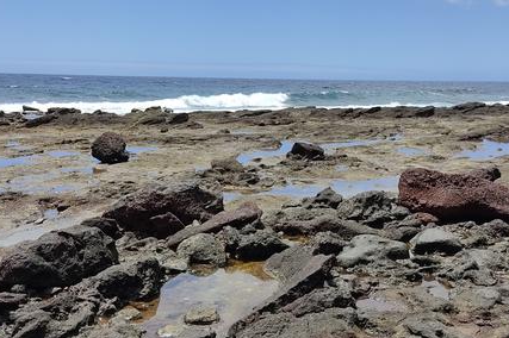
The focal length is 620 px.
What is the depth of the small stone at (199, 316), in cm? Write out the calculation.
Edges: (183, 316), (219, 316)
Actual size: about 34.7 cm
Size in pixels = 219 - 183 = 36 px
Depth = focal length * actual size / size in pixels = 620 * 34.7 / 36 = 597.6 cm
